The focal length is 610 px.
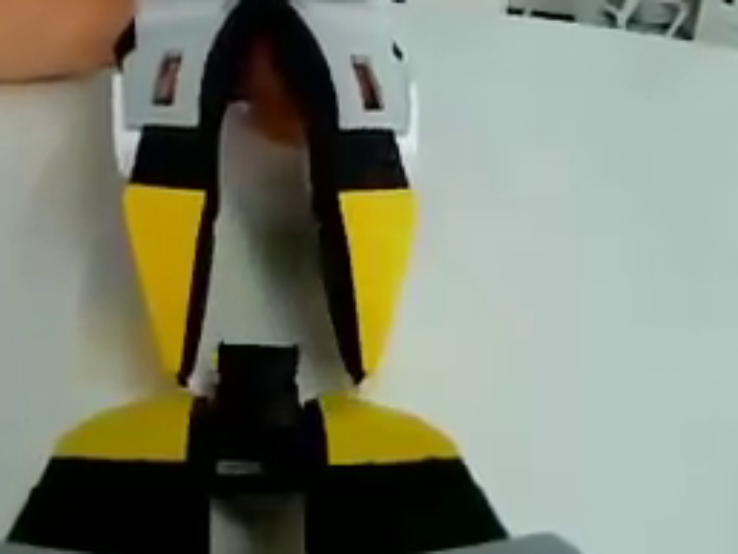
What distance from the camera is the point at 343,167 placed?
0.527 ft

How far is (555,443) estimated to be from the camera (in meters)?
0.149

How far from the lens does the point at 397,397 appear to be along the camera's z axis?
0.157 m

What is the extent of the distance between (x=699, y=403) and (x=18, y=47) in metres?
0.350

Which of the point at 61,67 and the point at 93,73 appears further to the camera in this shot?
the point at 93,73

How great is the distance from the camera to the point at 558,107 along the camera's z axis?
37.0 centimetres

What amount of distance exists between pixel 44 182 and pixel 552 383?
0.653ft

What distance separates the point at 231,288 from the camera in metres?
0.183

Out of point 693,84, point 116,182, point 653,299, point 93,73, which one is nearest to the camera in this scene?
point 653,299

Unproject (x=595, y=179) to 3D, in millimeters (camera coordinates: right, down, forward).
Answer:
(114, -43, 285)

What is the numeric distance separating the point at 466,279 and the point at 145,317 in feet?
0.341

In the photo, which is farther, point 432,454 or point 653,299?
point 653,299

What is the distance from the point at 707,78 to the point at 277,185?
489 millimetres

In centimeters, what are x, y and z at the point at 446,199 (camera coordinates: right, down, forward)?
(3.2, -3.1, 24.9)

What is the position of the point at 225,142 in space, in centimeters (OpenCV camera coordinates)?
(-6.5, -6.1, 26.4)

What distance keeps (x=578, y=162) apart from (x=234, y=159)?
0.576ft

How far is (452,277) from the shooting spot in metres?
0.205

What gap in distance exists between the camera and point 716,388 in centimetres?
16.9

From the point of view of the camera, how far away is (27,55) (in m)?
0.276

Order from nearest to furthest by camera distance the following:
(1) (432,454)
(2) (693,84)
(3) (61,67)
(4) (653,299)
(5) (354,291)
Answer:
(1) (432,454)
(5) (354,291)
(4) (653,299)
(3) (61,67)
(2) (693,84)

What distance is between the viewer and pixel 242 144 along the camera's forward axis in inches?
10.43

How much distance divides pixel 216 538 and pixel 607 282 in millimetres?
159
